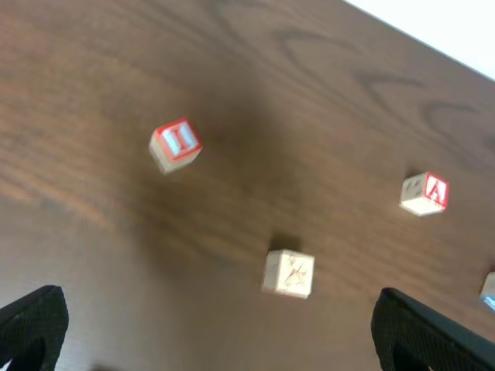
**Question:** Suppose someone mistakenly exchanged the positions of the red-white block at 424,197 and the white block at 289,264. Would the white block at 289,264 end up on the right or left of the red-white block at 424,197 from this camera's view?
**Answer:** right

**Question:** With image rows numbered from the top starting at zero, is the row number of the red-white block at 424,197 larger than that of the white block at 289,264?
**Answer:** no

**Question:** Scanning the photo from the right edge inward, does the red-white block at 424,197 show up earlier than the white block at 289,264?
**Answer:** yes

